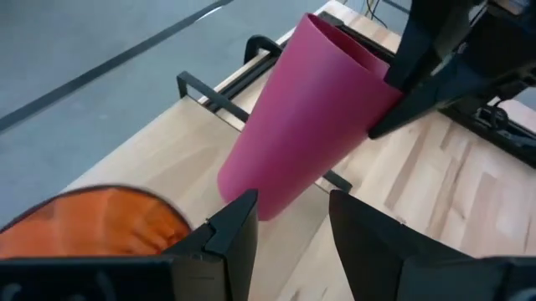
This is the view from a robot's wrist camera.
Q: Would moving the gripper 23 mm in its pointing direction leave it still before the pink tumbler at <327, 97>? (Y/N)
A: Y
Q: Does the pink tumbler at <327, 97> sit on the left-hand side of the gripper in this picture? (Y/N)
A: N
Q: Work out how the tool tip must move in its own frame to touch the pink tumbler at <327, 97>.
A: right by 18 mm, up by 35 mm, forward by 41 mm
